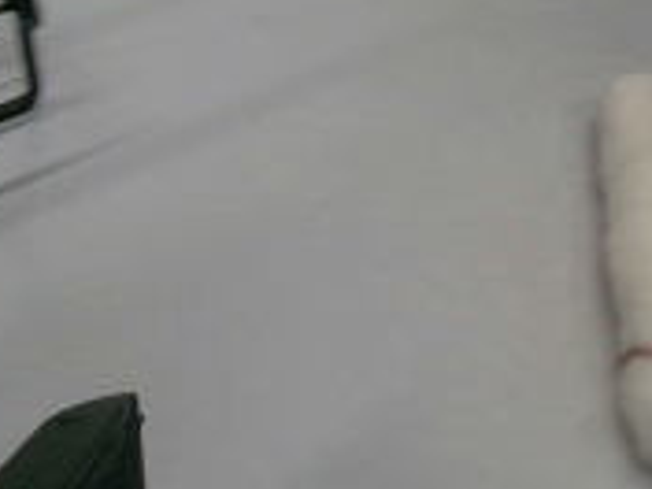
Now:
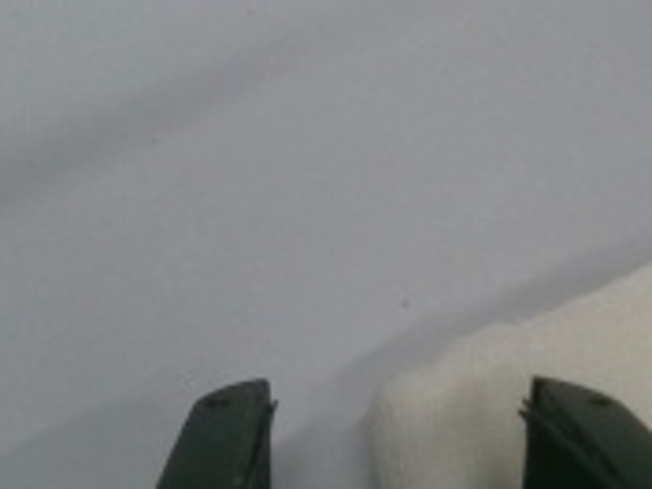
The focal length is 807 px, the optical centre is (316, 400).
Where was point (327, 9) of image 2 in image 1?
[354, 49]
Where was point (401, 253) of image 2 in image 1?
[408, 172]
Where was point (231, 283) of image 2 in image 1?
[309, 187]
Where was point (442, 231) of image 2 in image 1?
[432, 161]
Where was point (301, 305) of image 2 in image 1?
[351, 197]
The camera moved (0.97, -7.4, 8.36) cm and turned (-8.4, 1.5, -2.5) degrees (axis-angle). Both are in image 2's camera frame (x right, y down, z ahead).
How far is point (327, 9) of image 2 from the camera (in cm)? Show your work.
Same point in image 1: (354, 49)
Lens distortion: small
Without the rotation = (354, 49) rotated by (8.4, -1.5, 2.5) degrees = (354, -100)
Disparity in y = -100 − 9 = -109 px
Pixels from centre = -100 − 400 = -500 px
Depth = (focal length × move down − pixels from centre × move ahead) / disparity = (807 × (-7.4) − (-500) × 8.36) / (-109) = (-5971.8 − (-4180)) / (-109) = -1791.8 / (-109) = 16.4 cm
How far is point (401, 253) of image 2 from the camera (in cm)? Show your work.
Same point in image 1: (408, 172)
Lens distortion: small
Without the rotation = (408, 172) rotated by (8.4, -1.5, 2.5) degrees = (404, 43)
Disparity in y = 43 − 253 = -210 px
Pixels from centre = 43 − 400 = -357 px
Depth = (focal length × move down − pixels from centre × move ahead) / disparity = (807 × (-7.4) − (-357) × 8.36) / (-210) = (-5971.8 − (-2984.52)) / (-210) = -2987.28 / (-210) = 14.2 cm
